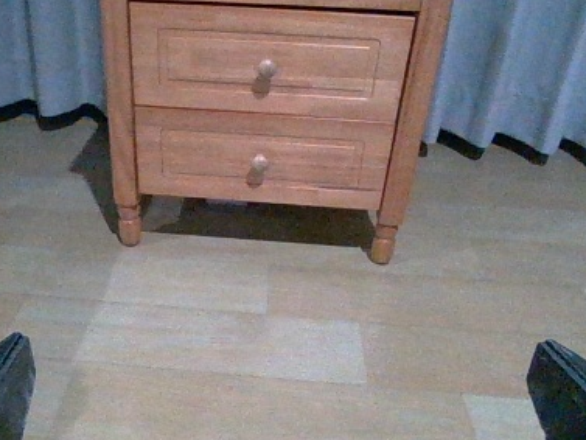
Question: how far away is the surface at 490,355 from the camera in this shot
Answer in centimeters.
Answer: approx. 86.4 cm

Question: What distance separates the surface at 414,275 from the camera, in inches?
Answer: approx. 39.8 in

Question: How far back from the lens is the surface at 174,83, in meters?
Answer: approx. 0.846 m

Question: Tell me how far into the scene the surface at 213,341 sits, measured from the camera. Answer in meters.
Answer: approx. 0.831 m

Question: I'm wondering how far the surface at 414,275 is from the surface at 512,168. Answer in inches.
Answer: approx. 20.0 in

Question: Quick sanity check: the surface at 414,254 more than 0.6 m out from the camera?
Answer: yep

